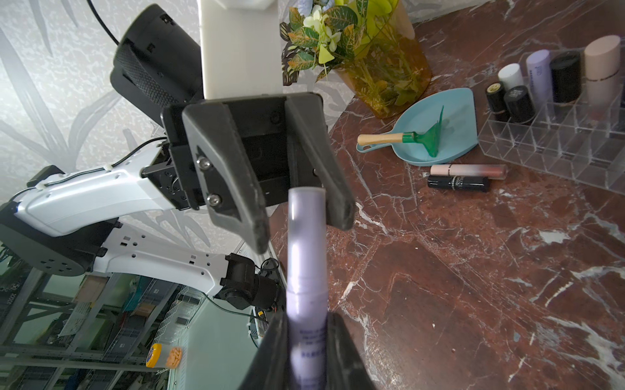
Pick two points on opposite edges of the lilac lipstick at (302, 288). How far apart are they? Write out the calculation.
Actual size ≈ 1.7 cm
Opposite edges: (286, 288), (327, 288)
Size in the image = 327 - 286 = 41 px
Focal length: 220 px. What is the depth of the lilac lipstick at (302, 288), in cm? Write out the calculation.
Depth = focal length · actual size / size in the image = 220 · 1.7 / 41 = 9.1 cm
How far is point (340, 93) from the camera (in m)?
0.722
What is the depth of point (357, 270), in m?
0.396
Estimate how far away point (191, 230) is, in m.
0.746
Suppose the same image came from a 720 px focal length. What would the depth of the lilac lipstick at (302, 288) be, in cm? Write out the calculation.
Depth = focal length · actual size / size in the image = 720 · 1.7 / 41 = 29.9 cm
